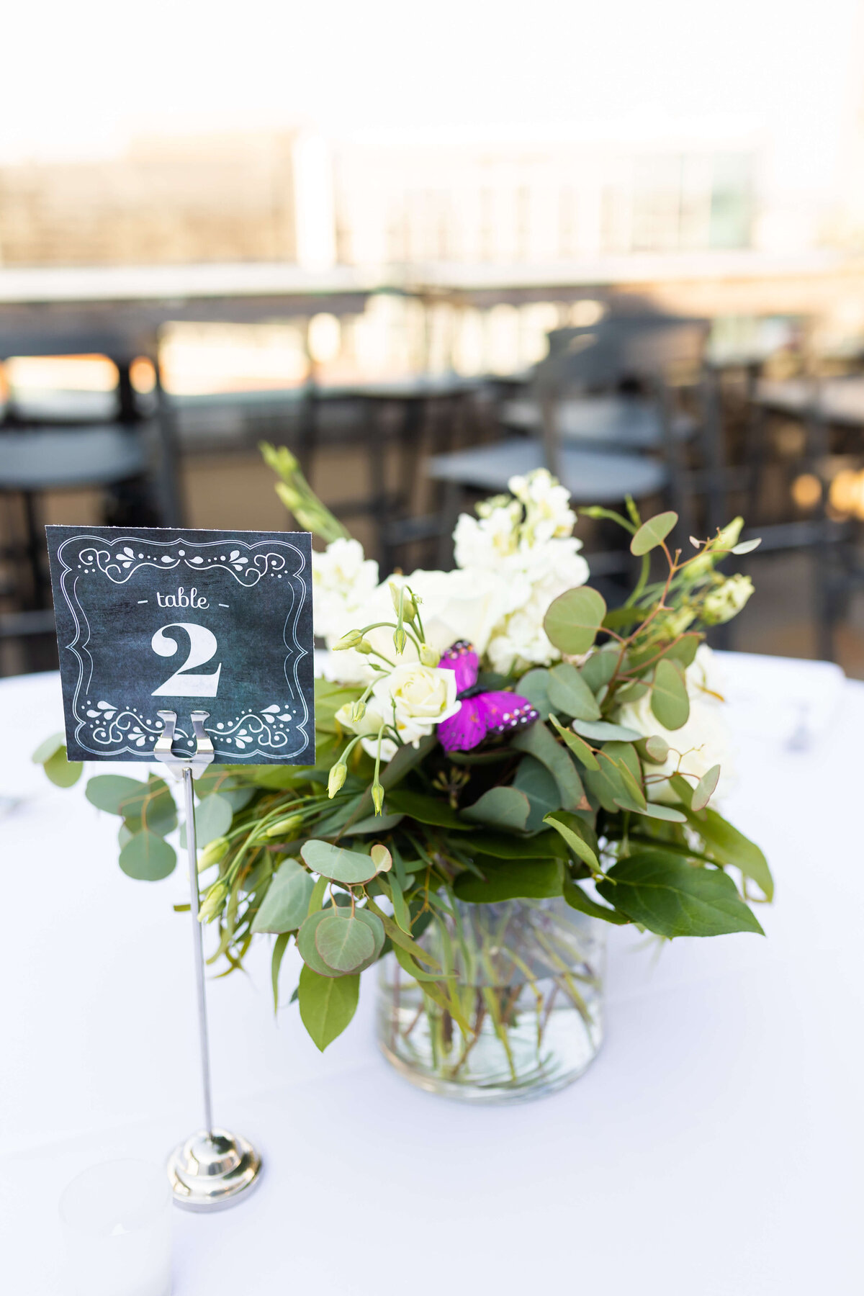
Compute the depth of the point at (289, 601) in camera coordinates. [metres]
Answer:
Somewhere near 0.600 m.
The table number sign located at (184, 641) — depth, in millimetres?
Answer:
Approximately 610 mm.
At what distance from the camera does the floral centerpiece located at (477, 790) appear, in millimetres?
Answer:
Roughly 694 mm.
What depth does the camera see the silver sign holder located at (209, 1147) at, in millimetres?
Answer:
The depth is 674 mm.
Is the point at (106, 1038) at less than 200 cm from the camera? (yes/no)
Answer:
yes
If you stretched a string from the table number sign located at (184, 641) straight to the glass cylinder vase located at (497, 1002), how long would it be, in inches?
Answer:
Just about 10.0 in.
